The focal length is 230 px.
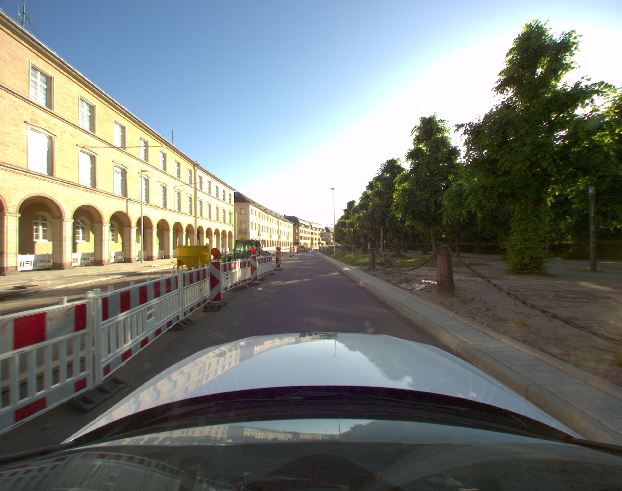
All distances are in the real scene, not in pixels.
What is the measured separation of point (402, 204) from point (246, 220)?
5228 cm

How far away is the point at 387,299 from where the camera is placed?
6.11 meters

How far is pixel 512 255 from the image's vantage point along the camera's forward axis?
9.90 m

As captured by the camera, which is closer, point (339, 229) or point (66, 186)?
point (66, 186)

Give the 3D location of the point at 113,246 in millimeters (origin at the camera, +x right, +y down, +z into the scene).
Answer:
(-20458, 247, 23561)

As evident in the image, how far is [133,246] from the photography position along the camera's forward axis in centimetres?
2214

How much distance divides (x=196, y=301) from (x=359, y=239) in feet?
133

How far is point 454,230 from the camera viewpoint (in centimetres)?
2446

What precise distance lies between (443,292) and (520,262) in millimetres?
7311

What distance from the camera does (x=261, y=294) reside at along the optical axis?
747 centimetres

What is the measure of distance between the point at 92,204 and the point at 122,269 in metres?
5.41

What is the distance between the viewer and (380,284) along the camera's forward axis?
7945 mm

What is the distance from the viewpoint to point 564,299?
16.8ft

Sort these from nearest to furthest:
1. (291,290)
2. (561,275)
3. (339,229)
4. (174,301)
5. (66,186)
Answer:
(174,301)
(291,290)
(561,275)
(66,186)
(339,229)

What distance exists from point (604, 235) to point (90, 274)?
4339 centimetres

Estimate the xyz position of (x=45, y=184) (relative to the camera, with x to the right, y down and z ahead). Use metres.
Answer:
(-16.78, -3.70, 14.49)

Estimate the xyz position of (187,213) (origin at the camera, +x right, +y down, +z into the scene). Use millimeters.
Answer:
(-17833, -4162, 32418)

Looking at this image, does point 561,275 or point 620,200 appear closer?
point 561,275

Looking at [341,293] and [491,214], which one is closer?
[341,293]

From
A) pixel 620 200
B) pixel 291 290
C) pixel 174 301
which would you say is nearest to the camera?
pixel 174 301

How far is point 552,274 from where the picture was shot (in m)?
9.27

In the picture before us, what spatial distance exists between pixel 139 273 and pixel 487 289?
19.7 meters

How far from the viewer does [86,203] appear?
56.6ft
